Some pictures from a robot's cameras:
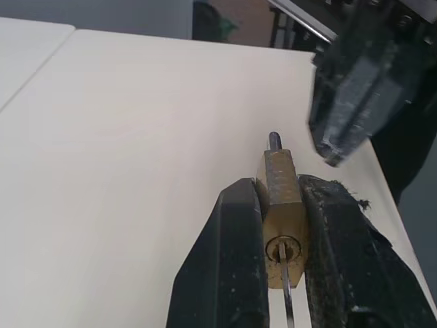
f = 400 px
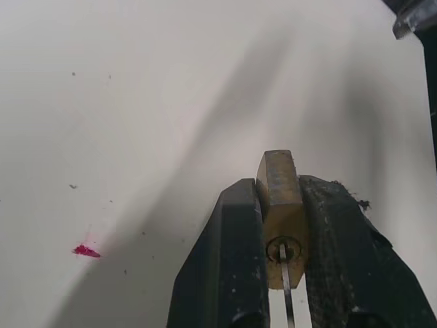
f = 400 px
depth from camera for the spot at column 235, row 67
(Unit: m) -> I'd estimate 0.214 m.
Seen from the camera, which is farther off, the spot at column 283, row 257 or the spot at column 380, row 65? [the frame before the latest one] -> I think the spot at column 380, row 65.
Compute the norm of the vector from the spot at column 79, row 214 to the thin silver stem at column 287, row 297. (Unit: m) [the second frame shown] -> My estimate is 0.065 m.
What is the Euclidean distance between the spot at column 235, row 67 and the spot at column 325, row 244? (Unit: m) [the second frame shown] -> It comes to 0.157 m.
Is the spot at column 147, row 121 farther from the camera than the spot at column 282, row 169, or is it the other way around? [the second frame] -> The spot at column 147, row 121, it's more distant.
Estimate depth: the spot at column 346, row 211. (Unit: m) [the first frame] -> Close to 0.076 m.
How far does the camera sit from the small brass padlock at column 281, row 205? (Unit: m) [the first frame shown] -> The camera is 0.083 m from the small brass padlock at column 281, row 205.
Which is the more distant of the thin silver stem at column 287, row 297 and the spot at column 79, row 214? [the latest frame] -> It would be the spot at column 79, row 214.
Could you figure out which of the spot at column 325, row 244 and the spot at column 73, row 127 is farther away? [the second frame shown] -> The spot at column 73, row 127 is farther.
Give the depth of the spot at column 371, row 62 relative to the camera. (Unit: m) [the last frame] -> It's 0.348 m away.
